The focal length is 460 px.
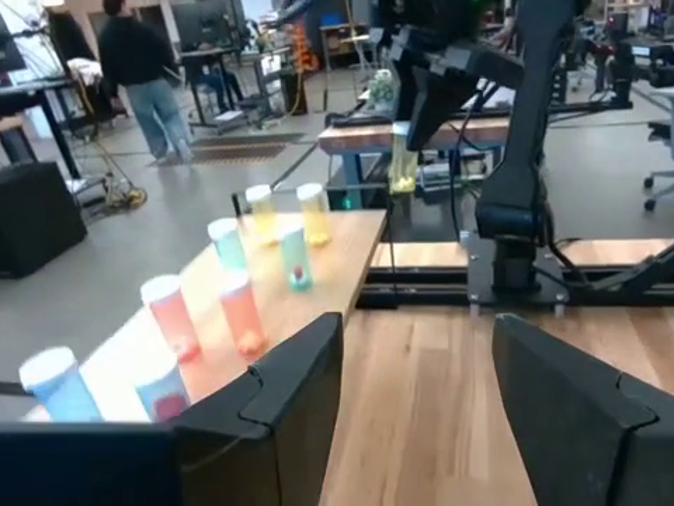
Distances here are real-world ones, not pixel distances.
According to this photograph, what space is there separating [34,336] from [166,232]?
1.132 meters

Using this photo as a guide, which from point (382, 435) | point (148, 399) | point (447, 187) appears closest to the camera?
point (148, 399)

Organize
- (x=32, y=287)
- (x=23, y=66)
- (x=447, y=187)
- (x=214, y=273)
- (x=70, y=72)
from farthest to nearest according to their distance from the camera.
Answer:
(x=70, y=72) > (x=23, y=66) > (x=32, y=287) > (x=447, y=187) > (x=214, y=273)

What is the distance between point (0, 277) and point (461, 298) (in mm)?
3331

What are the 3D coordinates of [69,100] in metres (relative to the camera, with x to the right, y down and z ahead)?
(-2.583, -1.482, 4.699)

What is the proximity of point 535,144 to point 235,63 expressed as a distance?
589.8 cm

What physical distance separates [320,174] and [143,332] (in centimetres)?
345.6

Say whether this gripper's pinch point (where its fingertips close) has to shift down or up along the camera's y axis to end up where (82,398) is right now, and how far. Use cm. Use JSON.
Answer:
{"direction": "down", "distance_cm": 6.7}

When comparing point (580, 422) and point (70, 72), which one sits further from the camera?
point (70, 72)

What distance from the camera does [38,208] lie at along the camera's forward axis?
10.077 feet

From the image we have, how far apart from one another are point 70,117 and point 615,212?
15.050 feet

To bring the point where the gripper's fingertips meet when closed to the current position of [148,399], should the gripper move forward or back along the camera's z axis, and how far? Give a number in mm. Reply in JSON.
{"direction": "forward", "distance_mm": 147}

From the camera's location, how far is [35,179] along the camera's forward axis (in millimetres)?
3059

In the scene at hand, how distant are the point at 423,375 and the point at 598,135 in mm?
3966

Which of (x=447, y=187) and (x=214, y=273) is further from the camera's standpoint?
(x=447, y=187)

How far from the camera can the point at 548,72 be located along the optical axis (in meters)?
0.423

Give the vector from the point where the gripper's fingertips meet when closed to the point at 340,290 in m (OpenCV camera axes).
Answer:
(-0.018, 0.014, 0.305)

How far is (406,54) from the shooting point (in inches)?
14.62

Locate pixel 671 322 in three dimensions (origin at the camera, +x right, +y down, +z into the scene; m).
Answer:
(0.400, 0.083, 0.500)

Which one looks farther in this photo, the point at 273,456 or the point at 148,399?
the point at 148,399

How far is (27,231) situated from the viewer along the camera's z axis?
2.997 metres

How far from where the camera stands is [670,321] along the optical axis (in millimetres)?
503

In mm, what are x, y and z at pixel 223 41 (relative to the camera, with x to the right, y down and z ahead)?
(-1264, -2393, 5307)

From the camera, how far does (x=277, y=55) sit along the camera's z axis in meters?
5.701

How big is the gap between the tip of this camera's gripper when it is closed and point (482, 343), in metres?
0.456

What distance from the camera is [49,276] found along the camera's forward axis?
297.5cm

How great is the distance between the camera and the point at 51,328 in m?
2.401
